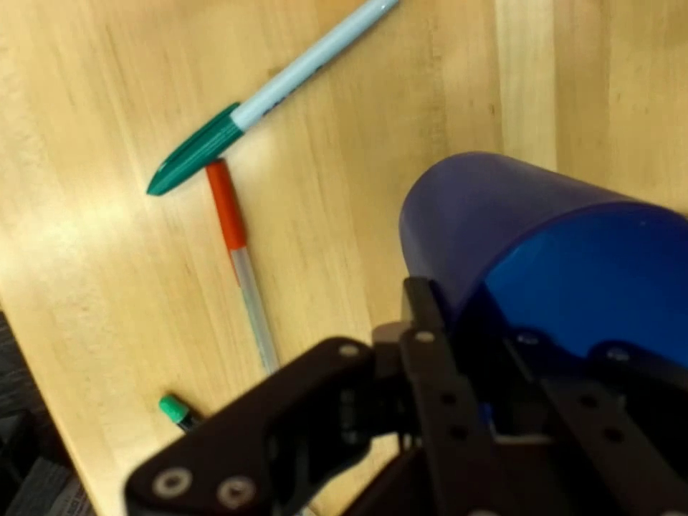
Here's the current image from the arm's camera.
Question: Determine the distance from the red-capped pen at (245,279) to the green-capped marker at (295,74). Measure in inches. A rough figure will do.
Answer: 4 inches

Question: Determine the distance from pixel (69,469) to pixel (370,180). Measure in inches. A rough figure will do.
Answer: 50 inches

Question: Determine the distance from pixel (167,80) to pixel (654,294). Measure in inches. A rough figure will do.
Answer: 8 inches

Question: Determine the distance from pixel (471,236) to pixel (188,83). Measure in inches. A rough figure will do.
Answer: 6 inches

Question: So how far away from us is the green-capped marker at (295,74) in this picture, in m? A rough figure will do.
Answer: 0.23 meters

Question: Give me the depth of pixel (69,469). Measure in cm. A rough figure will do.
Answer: 122 centimeters

